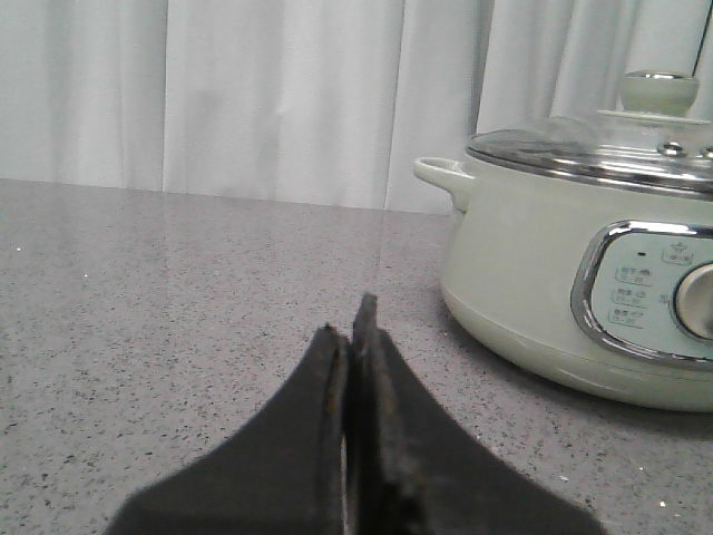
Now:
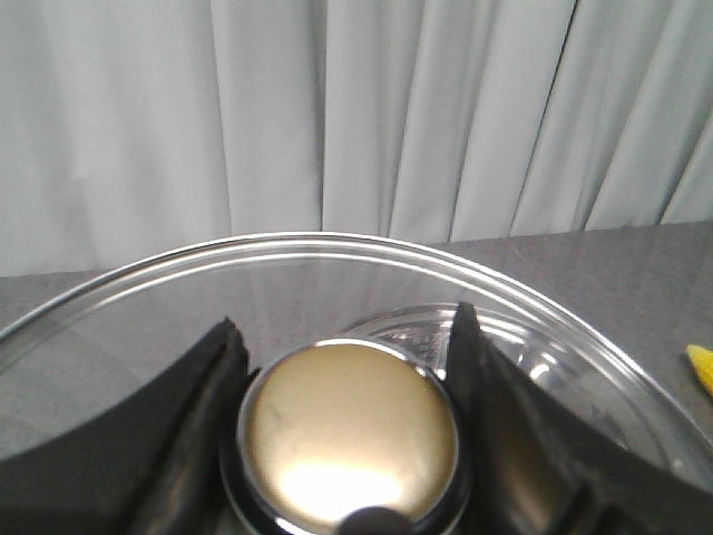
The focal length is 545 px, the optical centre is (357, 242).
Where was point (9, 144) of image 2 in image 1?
[239, 74]
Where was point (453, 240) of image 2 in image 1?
hidden
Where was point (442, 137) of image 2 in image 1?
[588, 111]
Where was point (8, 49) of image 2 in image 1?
[257, 0]
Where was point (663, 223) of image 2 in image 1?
out of view
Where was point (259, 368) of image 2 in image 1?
on the gripper
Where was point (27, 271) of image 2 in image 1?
[221, 192]
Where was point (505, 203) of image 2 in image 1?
hidden
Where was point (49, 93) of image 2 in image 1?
[276, 37]
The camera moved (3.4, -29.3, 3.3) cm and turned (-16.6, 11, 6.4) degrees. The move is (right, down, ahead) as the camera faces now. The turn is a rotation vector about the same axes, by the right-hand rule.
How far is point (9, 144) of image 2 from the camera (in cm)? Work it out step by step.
Match in image 1: (239, 74)
Lens distortion: small
Corrected for the turn = (239, 74) rotated by (16.6, -11, -6.4) degrees = (62, -118)
Disparity in y = -118 - 144 = -262 px
Pixels from centre = -118 - 242 = -360 px
Depth = (focal length × move down - pixels from centre × move ahead) / disparity = (545 × (-29.3) - (-360) × 3.3) / (-262) = (-15968.5 - (-1188)) / (-262) = -14780.5 / (-262) = 56.4 cm
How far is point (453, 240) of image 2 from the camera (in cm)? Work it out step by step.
Match in image 1: hidden, so can't triangulate
Depth ≈ 78.7 cm
